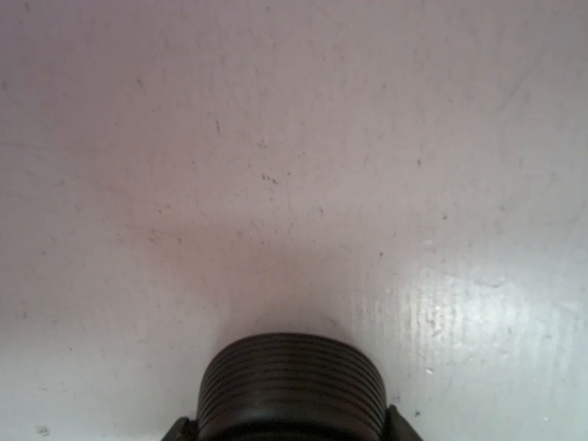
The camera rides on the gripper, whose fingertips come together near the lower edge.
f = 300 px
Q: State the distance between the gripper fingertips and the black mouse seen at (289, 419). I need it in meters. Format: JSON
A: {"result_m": 0.022}
